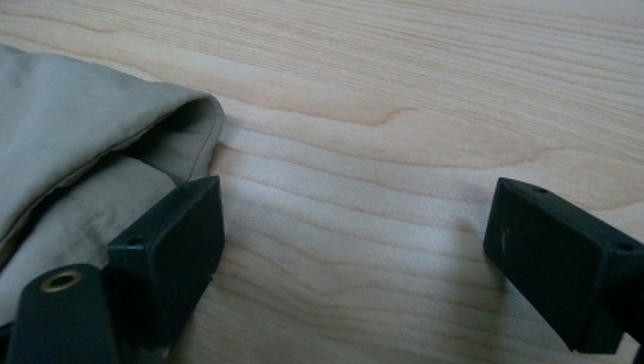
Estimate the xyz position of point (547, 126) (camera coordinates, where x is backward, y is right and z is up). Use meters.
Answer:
(-0.121, 0.084, 0.020)

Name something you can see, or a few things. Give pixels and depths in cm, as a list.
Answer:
- folded cloth (67, 129): 8.1 cm

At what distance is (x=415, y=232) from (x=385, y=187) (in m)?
0.018

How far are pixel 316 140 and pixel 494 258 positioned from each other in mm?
68

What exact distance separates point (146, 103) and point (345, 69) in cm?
7.8

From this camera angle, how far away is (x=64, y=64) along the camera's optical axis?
0.100 meters

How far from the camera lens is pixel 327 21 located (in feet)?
0.482

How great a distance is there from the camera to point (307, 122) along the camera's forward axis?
0.402 feet

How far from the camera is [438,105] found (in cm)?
12.6

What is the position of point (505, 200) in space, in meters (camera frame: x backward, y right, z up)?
(-0.081, 0.045, -0.005)

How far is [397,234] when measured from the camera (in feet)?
0.338

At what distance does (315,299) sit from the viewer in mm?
94

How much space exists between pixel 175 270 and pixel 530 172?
0.113m

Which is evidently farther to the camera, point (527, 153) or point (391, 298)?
point (527, 153)

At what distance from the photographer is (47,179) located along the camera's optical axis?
0.072 meters

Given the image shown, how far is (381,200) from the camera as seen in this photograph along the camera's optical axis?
108 mm

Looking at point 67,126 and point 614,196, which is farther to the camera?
point 614,196
